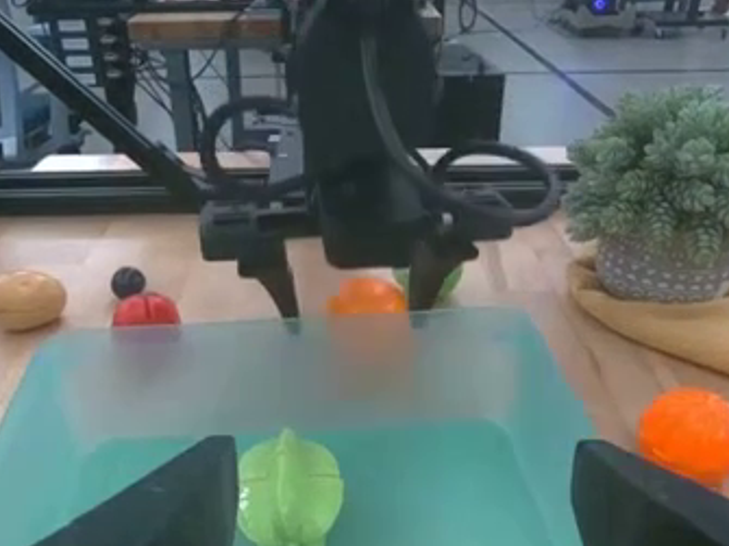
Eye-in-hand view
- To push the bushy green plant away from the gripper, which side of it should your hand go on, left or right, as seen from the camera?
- left
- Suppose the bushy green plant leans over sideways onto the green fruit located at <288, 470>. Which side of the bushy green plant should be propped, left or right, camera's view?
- left
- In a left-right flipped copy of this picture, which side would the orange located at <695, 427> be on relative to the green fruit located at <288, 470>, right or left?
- left
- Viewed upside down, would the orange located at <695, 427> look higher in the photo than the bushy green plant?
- yes
